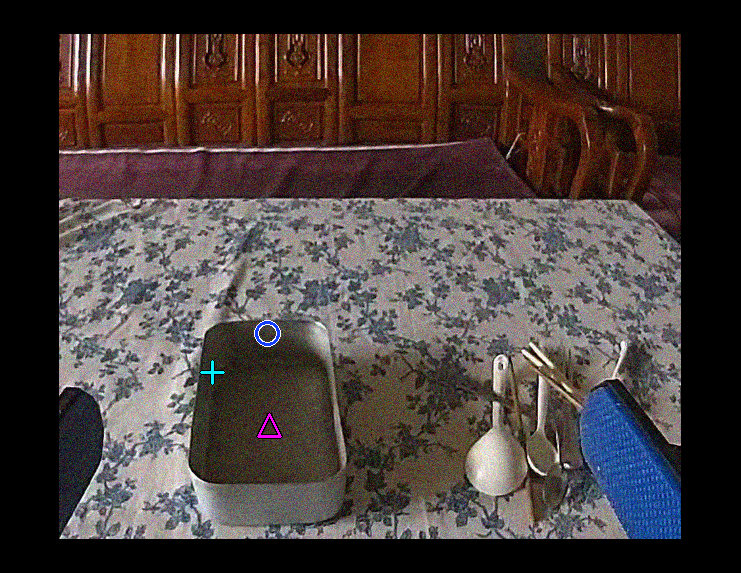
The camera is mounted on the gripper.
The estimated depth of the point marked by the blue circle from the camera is 586mm.
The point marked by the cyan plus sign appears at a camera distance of 566mm.
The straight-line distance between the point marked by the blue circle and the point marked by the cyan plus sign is 68mm.
